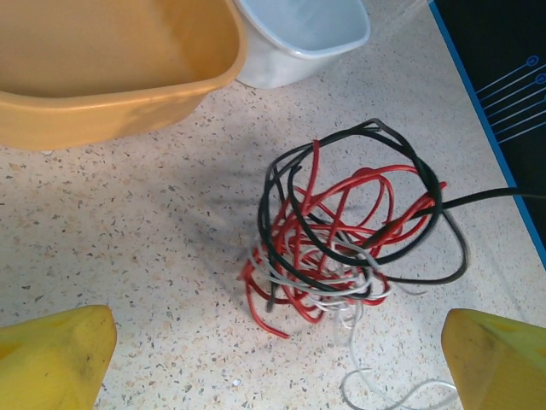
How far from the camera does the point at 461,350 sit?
0.085 metres

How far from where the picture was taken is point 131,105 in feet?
0.499

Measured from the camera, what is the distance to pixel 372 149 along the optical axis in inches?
14.37

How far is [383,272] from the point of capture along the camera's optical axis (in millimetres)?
307

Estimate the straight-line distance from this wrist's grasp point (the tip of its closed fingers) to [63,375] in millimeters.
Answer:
52

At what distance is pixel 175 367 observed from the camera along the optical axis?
183mm

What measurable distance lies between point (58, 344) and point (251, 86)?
25.8 centimetres

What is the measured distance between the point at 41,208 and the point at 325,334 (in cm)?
20.0

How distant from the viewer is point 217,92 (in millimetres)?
268

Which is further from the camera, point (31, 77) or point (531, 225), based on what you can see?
point (531, 225)

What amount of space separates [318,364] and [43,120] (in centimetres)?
21.9

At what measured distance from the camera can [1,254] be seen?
158mm

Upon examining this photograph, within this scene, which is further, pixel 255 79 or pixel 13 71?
pixel 255 79

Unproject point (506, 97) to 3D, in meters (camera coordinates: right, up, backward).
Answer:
(0.435, 0.199, -0.612)

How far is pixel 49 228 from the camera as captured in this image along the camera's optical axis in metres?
0.172

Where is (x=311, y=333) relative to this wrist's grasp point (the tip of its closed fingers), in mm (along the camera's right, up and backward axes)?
(27, -59, -147)

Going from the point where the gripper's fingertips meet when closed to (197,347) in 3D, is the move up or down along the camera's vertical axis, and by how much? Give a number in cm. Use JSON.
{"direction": "down", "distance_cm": 4.9}

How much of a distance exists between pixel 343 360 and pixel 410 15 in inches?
22.90

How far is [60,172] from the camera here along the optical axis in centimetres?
18.4

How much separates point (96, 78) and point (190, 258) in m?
0.130

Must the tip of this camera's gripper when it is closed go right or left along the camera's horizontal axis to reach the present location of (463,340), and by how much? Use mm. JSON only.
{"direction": "right", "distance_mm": 48}

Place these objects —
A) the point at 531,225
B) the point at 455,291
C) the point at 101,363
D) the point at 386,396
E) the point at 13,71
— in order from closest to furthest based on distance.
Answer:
the point at 101,363 → the point at 13,71 → the point at 386,396 → the point at 455,291 → the point at 531,225

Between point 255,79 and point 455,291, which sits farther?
point 455,291

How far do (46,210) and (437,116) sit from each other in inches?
19.71

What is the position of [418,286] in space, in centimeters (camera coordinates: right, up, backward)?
(14.4, -8.1, -32.8)

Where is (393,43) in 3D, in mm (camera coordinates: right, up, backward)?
(180, 239, -491)

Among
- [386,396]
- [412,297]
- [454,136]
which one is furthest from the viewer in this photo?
[454,136]
